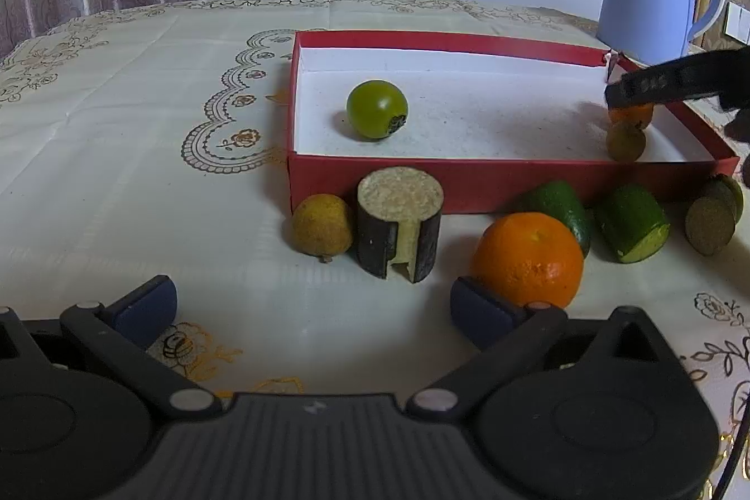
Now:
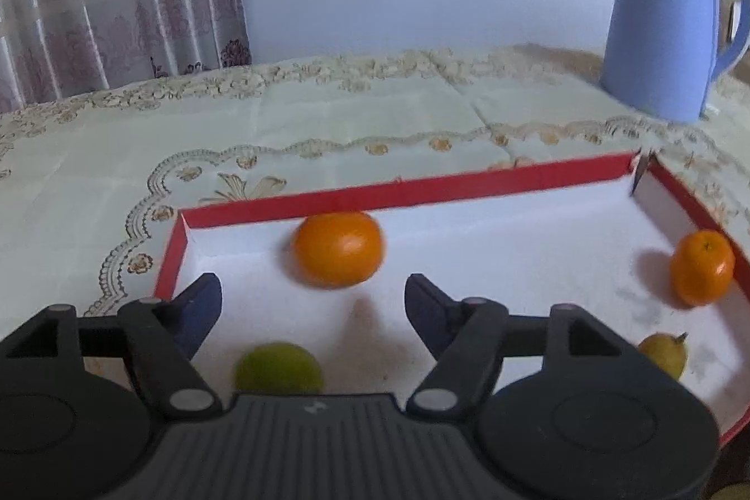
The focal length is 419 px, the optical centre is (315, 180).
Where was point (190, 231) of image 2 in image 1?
[303, 46]
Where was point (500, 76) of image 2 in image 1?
[514, 18]
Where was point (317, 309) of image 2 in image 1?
hidden
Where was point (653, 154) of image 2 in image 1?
[622, 53]
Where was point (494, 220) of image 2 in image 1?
[507, 72]
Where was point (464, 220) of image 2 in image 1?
[487, 67]
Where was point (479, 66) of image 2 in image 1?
[497, 11]
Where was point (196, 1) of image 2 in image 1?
out of view
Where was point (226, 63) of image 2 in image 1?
hidden
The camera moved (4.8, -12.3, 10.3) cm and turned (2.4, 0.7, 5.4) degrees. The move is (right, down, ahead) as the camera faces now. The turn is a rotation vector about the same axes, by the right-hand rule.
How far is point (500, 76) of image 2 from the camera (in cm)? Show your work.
Same point in image 1: (514, 18)
Lens distortion: too large to triangulate
Depth by eye: about 45.7 cm
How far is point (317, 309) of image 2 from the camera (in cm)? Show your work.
Same point in image 1: hidden, so can't triangulate
Depth by eye: about 20.3 cm
